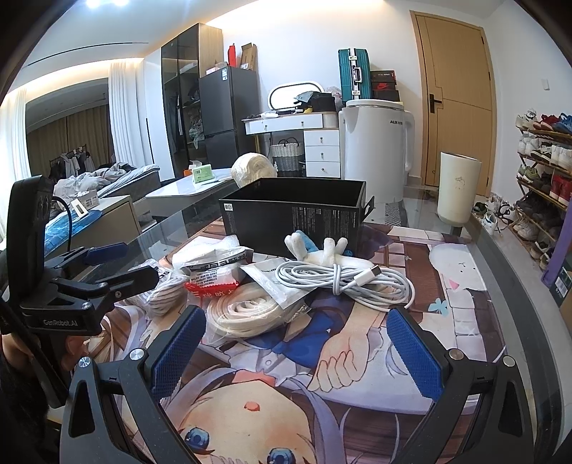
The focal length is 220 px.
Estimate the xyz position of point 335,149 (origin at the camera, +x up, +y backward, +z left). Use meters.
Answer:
(0.918, -1.900, -0.367)

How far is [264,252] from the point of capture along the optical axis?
0.288 m

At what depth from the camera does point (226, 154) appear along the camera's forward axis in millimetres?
2269

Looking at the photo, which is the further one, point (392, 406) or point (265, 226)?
point (265, 226)

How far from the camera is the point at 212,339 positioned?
0.161 m

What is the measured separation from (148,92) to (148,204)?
2.598 metres

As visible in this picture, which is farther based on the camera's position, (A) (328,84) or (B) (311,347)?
(A) (328,84)

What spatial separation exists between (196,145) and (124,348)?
2.917m

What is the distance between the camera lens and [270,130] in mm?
2001

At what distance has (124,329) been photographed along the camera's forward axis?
172 mm

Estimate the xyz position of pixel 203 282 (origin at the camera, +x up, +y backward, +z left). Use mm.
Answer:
(-34, -192, 88)

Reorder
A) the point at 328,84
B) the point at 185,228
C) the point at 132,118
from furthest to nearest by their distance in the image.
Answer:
the point at 132,118 > the point at 328,84 > the point at 185,228

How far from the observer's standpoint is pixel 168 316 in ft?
0.638

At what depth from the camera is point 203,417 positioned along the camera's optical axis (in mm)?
108

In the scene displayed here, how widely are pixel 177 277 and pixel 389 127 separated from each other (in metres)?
0.443

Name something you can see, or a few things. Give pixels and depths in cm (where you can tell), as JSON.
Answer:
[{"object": "cream bin", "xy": [457, 185], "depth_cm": 29.4}, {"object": "white round appliance", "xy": [375, 142], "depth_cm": 38.8}, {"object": "shoe rack", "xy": [543, 167]}, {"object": "printed anime mat", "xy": [357, 356], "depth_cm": 15.1}, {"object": "wooden door", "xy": [454, 107], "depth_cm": 151.7}]

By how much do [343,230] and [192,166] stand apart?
2.800m

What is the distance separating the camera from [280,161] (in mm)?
2233
